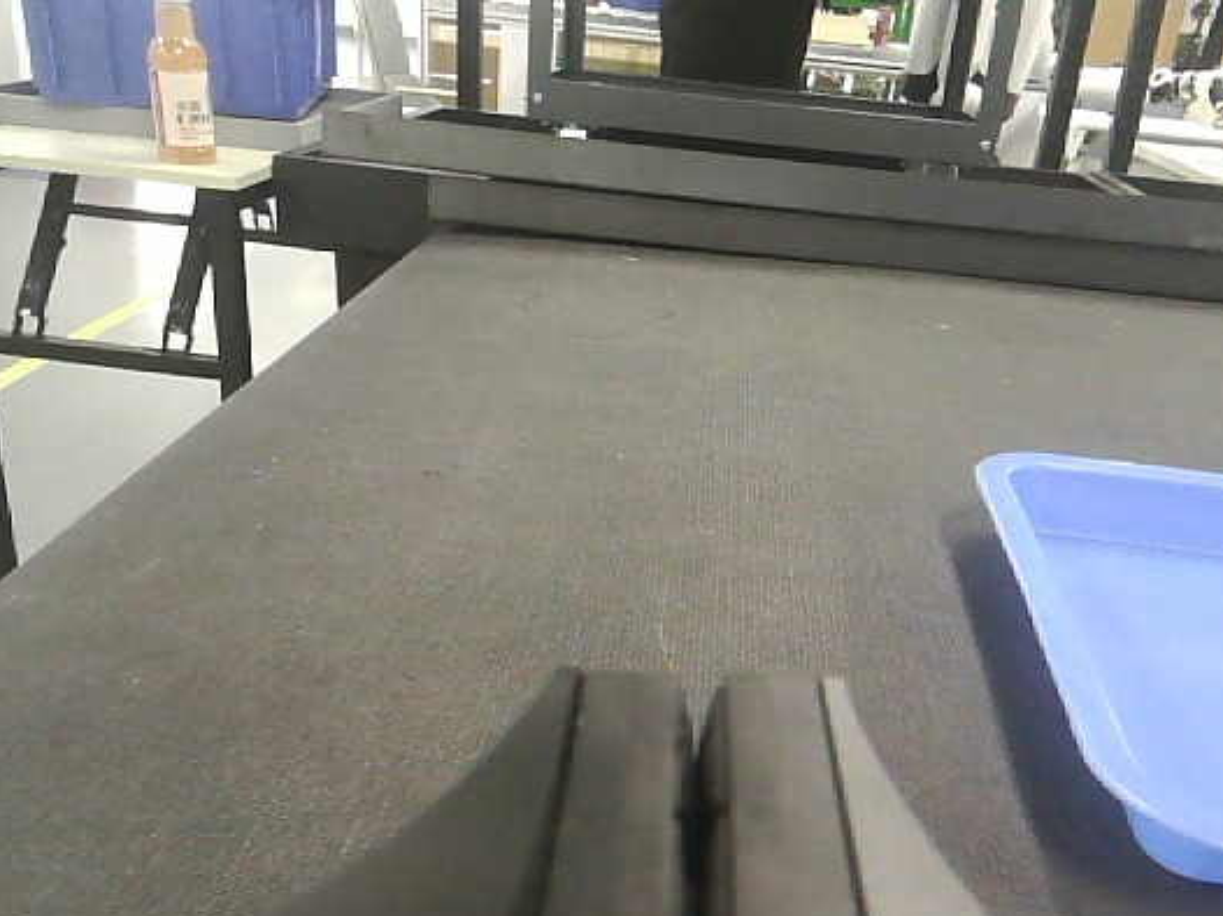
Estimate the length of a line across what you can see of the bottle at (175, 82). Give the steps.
Actual size: about 5.1 cm
Opposite edges: (152, 84), (210, 80)
Size in pixels = sqrt((210 - 152)^2 + (84 - 80)^2) = 58 px
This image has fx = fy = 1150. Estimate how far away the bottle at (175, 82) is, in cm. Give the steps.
Depth = focal length * actual size / size in pixels = 1150 * 5.1 / 58 = 101.1 cm
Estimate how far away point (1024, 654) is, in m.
0.415
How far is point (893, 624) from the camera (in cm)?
43.8
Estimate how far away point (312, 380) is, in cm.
63.1
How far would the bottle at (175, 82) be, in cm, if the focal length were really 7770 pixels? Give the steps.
Depth = focal length * actual size / size in pixels = 7770 * 5.1 / 58 = 683.2 cm
